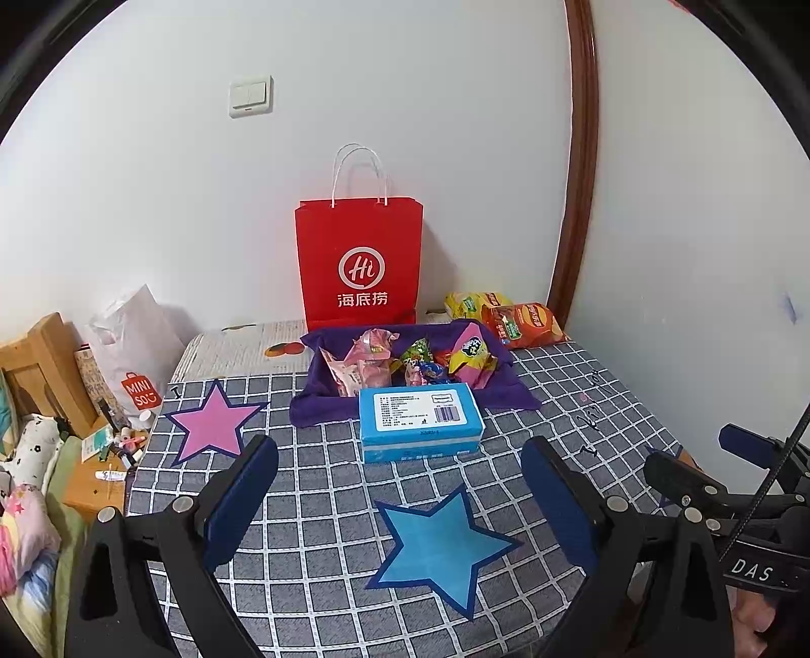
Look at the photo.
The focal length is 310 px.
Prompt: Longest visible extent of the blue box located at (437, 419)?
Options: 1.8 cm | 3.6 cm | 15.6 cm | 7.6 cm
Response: 15.6 cm

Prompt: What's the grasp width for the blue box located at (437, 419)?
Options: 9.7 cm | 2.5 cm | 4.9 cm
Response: 9.7 cm

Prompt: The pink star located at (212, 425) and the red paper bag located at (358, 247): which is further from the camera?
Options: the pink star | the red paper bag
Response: the red paper bag

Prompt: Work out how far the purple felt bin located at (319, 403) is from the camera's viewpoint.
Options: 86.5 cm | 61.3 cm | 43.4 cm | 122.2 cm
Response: 43.4 cm

